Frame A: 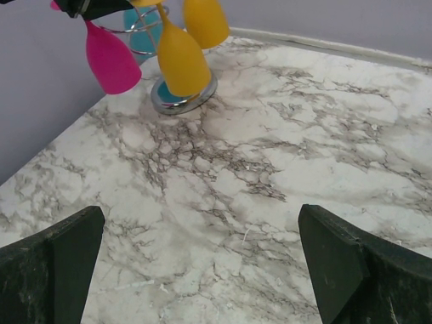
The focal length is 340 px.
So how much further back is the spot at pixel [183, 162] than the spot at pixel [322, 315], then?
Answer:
474 mm
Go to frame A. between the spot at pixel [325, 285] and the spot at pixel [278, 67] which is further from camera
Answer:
the spot at pixel [278, 67]
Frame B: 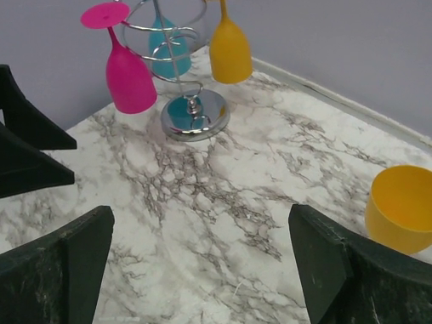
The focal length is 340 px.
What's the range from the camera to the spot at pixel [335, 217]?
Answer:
522 mm
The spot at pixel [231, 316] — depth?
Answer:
447 mm
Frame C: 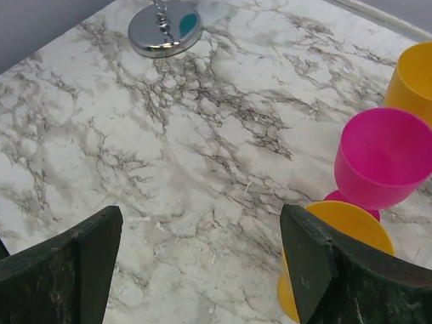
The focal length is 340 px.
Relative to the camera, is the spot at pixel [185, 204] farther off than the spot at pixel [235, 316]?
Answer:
yes
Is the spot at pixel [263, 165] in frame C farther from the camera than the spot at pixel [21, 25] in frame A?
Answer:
no
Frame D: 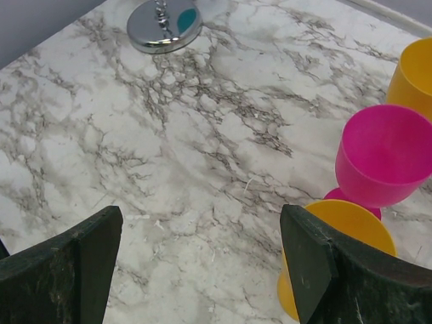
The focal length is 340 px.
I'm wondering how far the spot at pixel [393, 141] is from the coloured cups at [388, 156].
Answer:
18 mm
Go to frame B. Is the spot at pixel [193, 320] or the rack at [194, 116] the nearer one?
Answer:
the spot at pixel [193, 320]
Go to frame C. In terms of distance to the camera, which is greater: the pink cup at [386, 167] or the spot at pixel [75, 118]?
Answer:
the spot at pixel [75, 118]
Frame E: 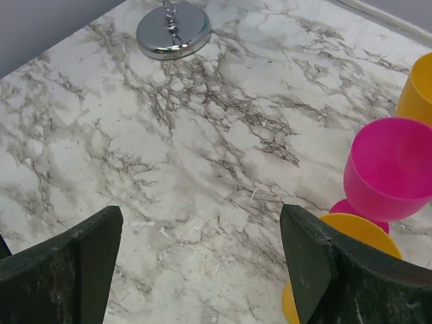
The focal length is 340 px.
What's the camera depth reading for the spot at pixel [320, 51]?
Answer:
591 mm
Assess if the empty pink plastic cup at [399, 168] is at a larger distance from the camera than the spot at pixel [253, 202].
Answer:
no
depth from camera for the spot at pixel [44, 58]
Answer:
678 mm
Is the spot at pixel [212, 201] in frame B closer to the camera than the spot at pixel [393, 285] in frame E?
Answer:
no
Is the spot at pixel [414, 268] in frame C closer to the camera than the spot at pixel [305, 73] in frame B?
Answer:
yes
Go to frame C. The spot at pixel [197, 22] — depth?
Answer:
644 mm
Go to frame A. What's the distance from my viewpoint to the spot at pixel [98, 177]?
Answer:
638 mm
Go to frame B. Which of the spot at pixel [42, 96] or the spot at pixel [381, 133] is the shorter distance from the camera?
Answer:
the spot at pixel [381, 133]
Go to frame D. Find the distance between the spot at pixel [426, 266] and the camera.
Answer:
387 mm
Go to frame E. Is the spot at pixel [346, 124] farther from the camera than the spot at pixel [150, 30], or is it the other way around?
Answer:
the spot at pixel [150, 30]
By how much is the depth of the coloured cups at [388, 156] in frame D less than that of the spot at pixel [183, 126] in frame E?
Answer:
200 mm
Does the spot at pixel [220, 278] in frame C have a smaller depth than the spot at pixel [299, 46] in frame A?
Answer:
yes
